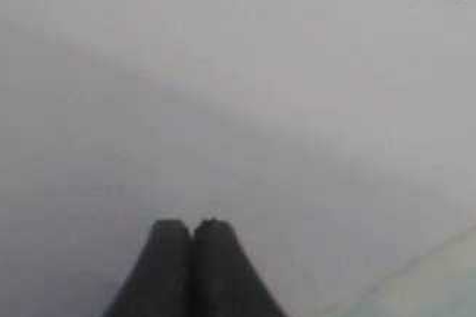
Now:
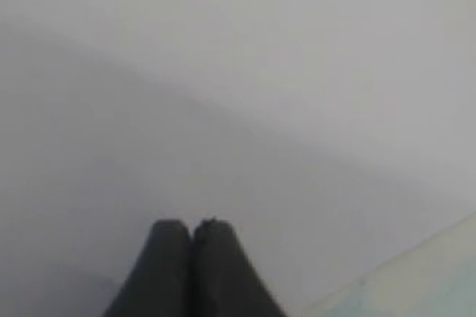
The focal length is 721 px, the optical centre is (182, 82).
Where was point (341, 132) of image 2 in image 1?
[353, 139]
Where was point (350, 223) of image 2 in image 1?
[361, 230]
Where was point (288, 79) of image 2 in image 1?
[300, 86]
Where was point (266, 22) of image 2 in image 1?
[278, 29]
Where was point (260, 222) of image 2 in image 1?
[272, 228]
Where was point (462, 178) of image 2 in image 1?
[473, 186]
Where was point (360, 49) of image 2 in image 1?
[372, 56]
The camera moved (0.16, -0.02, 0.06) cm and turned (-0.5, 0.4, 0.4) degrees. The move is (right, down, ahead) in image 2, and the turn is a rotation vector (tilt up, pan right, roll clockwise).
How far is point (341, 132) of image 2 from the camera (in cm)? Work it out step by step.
In image 1: (353, 139)
Lens distortion: small
Corrected for the turn = (353, 139) rotated by (0.5, -0.4, -0.4) degrees = (348, 131)
Parallax in x = 348 − 341 = 7 px, too small to triangulate
Depth by eye ≈ 15.3 cm
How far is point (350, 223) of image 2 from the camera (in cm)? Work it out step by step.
In image 1: (361, 230)
Lens distortion: small
Corrected for the turn = (361, 230) rotated by (0.5, -0.4, -0.4) degrees = (356, 222)
Parallax in x = 356 − 350 = 6 px, too small to triangulate
Depth by eye ≈ 14.7 cm
